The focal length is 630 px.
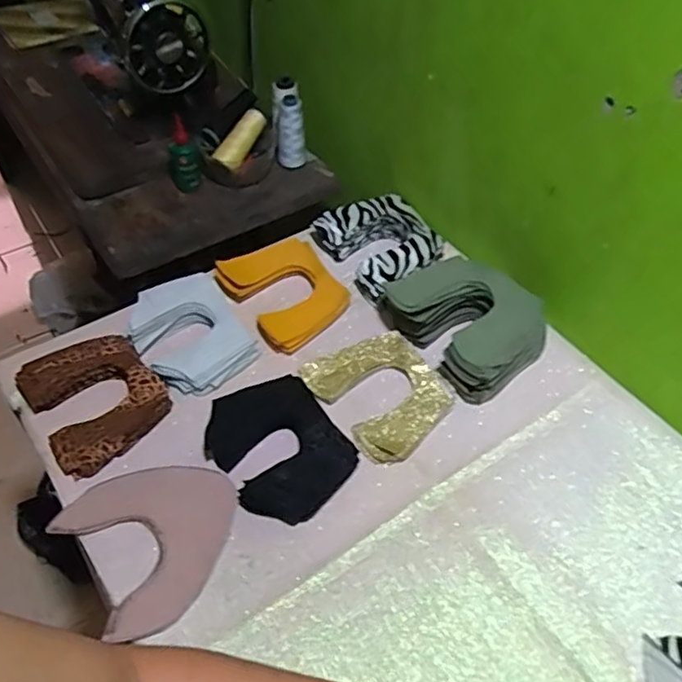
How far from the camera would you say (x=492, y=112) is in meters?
0.79

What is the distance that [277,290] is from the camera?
0.86 metres

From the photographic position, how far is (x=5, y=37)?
52.34 inches

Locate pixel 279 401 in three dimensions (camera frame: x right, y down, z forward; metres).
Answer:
(-0.071, 0.069, 0.724)

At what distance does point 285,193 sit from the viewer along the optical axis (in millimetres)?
1029

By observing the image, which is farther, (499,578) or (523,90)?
(523,90)

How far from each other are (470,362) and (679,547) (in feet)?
0.90

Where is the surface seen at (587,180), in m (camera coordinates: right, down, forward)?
(0.270, -0.175, 0.703)

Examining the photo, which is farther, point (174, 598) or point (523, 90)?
point (523, 90)

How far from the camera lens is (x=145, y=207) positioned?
989 mm

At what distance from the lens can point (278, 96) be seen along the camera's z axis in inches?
39.76

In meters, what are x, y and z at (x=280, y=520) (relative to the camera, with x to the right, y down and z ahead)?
(-0.062, 0.185, 0.650)

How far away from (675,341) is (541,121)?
11.15 inches

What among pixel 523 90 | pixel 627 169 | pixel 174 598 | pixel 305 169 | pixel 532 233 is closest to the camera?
pixel 174 598

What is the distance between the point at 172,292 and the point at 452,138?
428mm

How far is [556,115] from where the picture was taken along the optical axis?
70.5 centimetres

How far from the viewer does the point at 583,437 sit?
720mm

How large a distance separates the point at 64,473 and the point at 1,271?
5.633 ft

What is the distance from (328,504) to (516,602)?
20.3 cm

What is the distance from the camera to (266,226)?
100.0 cm

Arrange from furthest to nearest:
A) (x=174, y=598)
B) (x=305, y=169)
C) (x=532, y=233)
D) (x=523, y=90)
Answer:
(x=305, y=169)
(x=532, y=233)
(x=523, y=90)
(x=174, y=598)

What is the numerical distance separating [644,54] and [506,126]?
202 millimetres

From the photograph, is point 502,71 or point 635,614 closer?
point 635,614
